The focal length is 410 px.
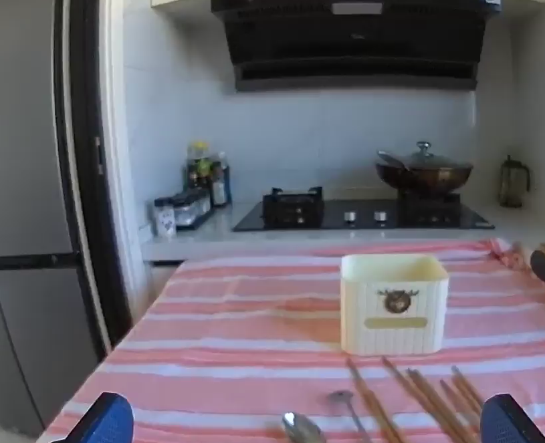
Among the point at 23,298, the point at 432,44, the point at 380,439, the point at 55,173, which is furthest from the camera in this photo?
the point at 432,44

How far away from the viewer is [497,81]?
1.392 metres

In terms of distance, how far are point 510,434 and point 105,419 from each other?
0.337 ft

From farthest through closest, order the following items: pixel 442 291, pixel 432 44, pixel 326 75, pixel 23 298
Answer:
pixel 326 75, pixel 432 44, pixel 23 298, pixel 442 291

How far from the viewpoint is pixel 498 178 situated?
1.463 metres

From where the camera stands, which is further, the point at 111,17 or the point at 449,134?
the point at 449,134

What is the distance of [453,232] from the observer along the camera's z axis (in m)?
1.042

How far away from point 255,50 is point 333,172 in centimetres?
55.1

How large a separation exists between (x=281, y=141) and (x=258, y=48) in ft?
1.260

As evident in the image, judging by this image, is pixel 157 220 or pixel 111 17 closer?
pixel 111 17

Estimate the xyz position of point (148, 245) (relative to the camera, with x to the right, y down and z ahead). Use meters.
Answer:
(-0.350, 0.061, 1.126)

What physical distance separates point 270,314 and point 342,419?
32.5 centimetres

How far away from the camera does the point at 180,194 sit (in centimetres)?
129.7

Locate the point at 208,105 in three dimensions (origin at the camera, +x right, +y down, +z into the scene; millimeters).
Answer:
(-257, -463, 1590)

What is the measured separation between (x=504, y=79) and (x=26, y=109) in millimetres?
1665

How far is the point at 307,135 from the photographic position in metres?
1.566

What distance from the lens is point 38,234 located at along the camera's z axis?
1.105 metres

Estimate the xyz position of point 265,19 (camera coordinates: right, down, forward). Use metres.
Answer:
(-0.035, -0.680, 1.265)

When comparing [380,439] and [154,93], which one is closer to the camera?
[380,439]

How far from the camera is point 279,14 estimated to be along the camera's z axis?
4.042 feet

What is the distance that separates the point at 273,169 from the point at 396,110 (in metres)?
0.530

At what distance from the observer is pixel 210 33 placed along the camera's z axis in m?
1.530

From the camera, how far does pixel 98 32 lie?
0.929 m
